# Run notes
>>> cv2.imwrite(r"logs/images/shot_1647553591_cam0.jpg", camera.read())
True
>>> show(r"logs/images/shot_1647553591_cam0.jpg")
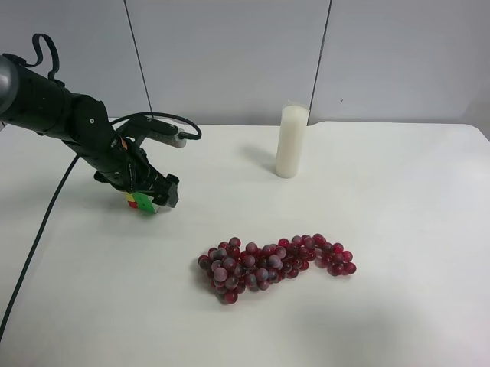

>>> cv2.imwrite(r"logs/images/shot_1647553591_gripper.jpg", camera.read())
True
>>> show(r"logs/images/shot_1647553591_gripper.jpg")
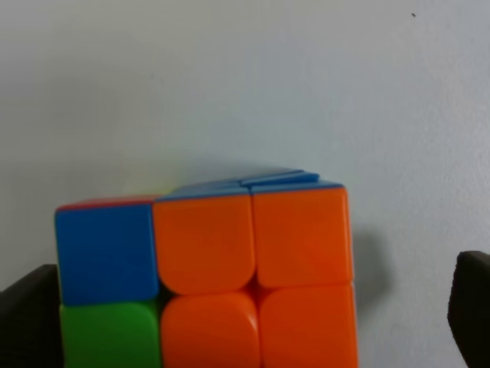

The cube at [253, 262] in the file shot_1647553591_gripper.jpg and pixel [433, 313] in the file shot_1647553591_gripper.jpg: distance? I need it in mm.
84 millimeters
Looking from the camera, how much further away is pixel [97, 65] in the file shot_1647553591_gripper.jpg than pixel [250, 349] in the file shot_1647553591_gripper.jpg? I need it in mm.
48 millimeters
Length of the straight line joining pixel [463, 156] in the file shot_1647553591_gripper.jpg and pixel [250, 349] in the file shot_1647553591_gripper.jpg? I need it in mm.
93 millimeters
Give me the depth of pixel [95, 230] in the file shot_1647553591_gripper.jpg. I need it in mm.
87 millimeters
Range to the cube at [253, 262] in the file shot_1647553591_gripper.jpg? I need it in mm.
89 millimeters
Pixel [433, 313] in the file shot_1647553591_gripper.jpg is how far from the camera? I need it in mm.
146 millimeters
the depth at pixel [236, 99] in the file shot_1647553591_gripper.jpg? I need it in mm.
139 millimeters
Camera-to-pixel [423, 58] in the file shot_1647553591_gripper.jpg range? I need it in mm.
141 millimeters
